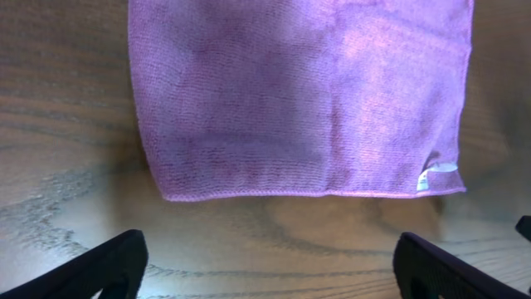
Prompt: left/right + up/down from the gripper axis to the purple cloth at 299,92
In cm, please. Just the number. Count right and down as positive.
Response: [2.2, -2.8]

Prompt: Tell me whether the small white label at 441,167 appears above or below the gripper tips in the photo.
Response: above

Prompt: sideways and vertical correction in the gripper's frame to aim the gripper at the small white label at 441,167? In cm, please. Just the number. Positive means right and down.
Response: [14.6, 3.9]

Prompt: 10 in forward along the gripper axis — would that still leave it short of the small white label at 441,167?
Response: no

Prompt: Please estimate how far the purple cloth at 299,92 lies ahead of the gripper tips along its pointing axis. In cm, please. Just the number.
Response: 10.5

